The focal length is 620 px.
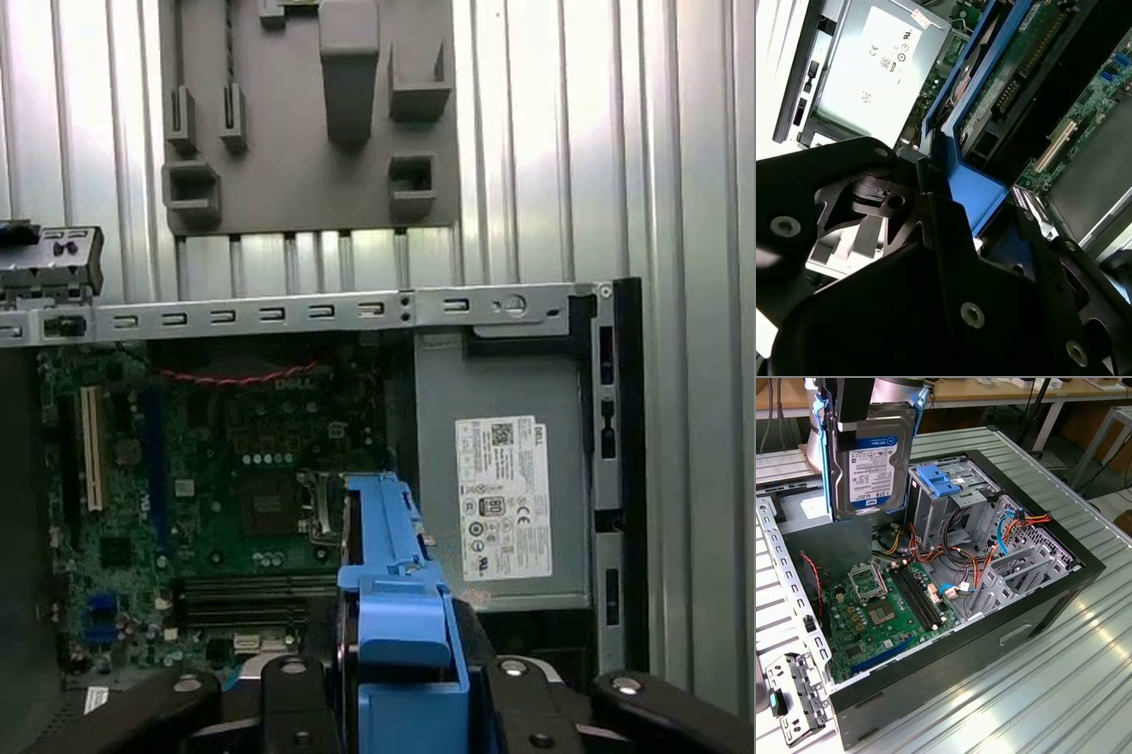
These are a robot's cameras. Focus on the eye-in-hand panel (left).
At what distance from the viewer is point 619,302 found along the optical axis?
0.28 meters

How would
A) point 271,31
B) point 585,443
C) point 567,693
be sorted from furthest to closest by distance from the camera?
point 271,31, point 585,443, point 567,693

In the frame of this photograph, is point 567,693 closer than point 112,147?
Yes

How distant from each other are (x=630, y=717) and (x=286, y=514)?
0.35 metres

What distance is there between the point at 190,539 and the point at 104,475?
0.07 metres

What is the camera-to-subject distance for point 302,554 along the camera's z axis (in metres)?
0.43

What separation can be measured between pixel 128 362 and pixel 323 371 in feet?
0.45

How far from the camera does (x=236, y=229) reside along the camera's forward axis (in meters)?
0.44

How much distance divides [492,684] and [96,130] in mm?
460

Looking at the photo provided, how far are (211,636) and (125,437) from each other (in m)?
0.15

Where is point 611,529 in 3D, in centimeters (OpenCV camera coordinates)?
(10.8, 7.0, 28.9)

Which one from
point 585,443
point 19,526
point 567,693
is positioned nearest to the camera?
point 567,693

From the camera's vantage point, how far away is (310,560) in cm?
43.5

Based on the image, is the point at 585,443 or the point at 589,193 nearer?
the point at 585,443

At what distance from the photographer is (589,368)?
0.940 ft

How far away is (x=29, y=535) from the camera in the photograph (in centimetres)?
40.1

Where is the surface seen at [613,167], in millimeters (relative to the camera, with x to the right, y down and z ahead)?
(168, -149, 450)

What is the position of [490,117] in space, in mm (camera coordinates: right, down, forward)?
(81, -185, 446)

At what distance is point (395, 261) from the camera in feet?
1.46

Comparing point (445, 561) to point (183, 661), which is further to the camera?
point (183, 661)

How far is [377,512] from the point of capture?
7.86 inches

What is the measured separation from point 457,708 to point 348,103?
1.115 feet

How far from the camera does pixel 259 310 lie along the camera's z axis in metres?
0.27
